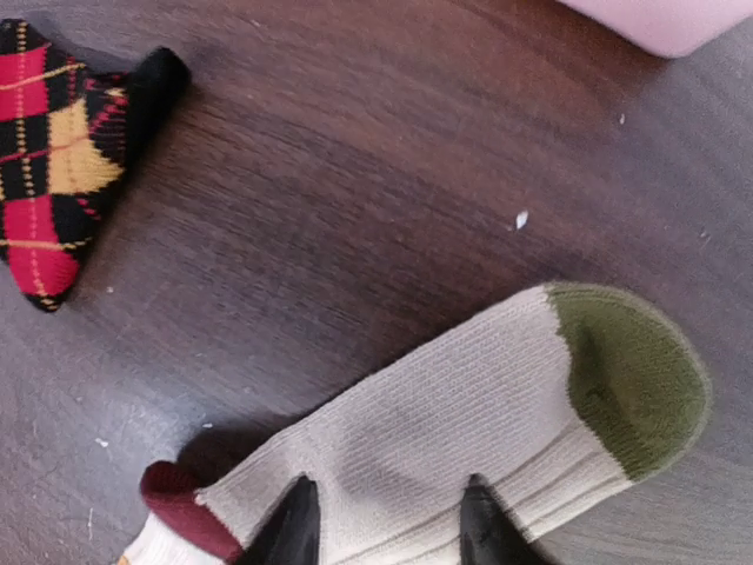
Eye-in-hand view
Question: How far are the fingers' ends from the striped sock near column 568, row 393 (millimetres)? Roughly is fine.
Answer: Around 55 millimeters.

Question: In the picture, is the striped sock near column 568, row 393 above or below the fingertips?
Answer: Above.

